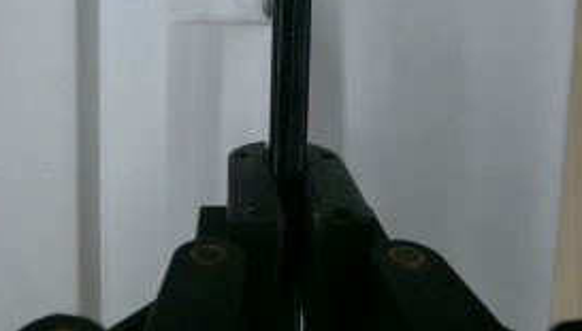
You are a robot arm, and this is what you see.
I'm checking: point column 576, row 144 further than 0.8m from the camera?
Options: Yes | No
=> No
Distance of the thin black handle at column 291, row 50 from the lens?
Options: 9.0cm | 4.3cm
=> 9.0cm
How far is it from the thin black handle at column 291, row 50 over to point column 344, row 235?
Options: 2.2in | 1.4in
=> 1.4in
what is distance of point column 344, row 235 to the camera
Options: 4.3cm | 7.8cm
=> 7.8cm
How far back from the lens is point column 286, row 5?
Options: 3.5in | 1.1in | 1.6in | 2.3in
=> 3.5in
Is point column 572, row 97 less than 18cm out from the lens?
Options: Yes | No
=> No
